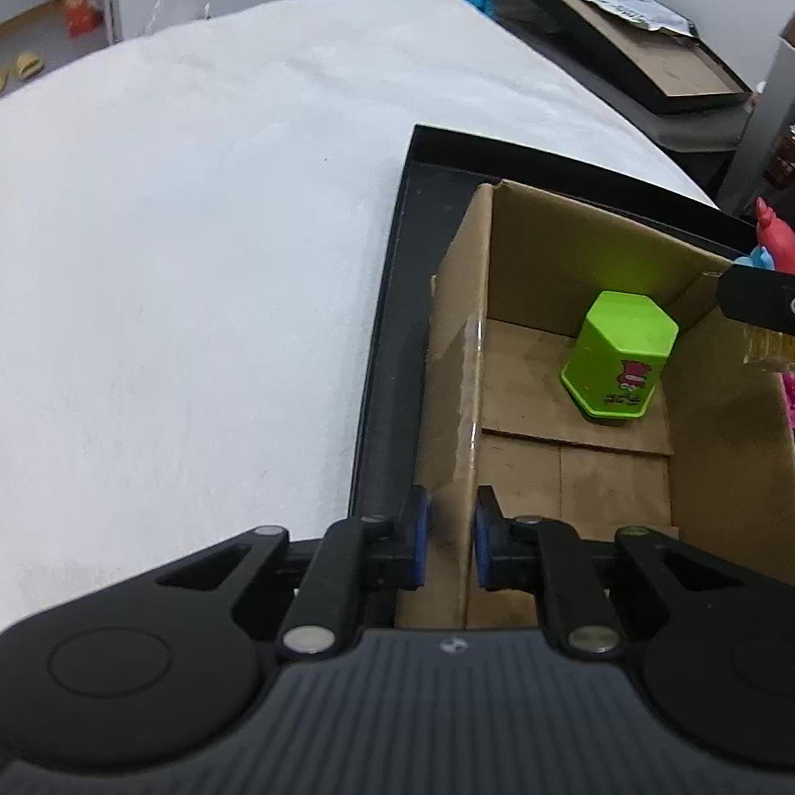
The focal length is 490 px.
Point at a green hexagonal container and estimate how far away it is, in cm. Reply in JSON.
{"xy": [611, 372], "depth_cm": 23.3}
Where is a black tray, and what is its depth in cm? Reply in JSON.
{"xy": [448, 165], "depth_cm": 34.0}
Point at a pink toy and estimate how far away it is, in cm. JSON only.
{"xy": [775, 233], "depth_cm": 13.4}
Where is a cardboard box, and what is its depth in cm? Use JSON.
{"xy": [705, 466], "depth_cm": 23.1}
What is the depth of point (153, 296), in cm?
24.7
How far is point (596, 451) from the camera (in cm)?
25.8
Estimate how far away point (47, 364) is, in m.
0.21
